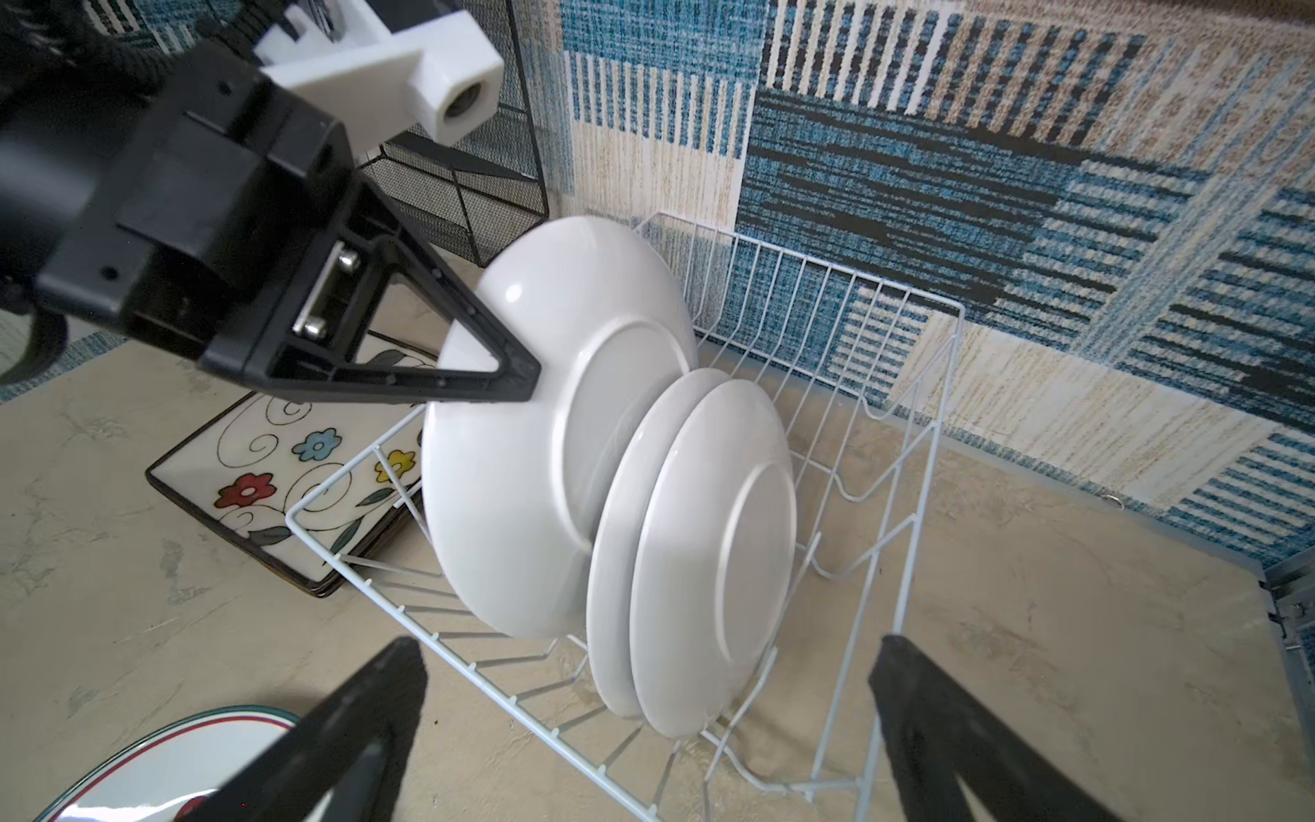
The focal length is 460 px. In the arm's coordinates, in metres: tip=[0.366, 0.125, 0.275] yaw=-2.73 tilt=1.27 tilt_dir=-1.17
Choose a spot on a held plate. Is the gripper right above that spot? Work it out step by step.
Held plate: at (512, 484)
Where the gripper would land: below the picture
Offset right in the picture ≈ -0.056 m
Offset up in the picture ≈ 0.083 m
Picture right, in the arm's axes = (cos(yaw), sin(yaw)) = (cos(-2.73), sin(-2.73)) = (-0.916, -0.400)
Picture up, in the arm's axes = (-sin(yaw), cos(yaw)) = (0.400, -0.916)
Move = offset right × picture right + offset up × picture up = -0.056 × (-0.916, -0.400) + 0.083 × (0.400, -0.916) = (0.084, -0.054) m
Goal = tip + move = (0.366, 0.125) + (0.084, -0.054) = (0.450, 0.071) m
Length of the move = √(0.084² + (-0.054)²) = 0.100 m
Lined up (within 0.02 m)? 0.100 ≥ 0.02, so no
